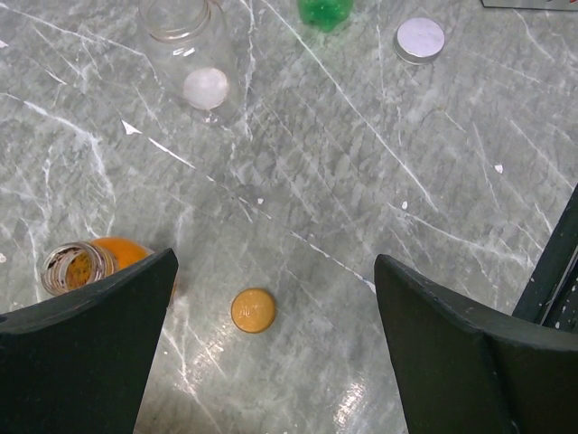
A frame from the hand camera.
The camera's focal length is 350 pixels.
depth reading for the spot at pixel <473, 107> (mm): 374
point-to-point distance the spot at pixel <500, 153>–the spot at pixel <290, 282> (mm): 253
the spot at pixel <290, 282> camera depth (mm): 331
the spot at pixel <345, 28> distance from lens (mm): 402
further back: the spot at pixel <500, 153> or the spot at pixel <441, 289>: spot at pixel <500, 153>
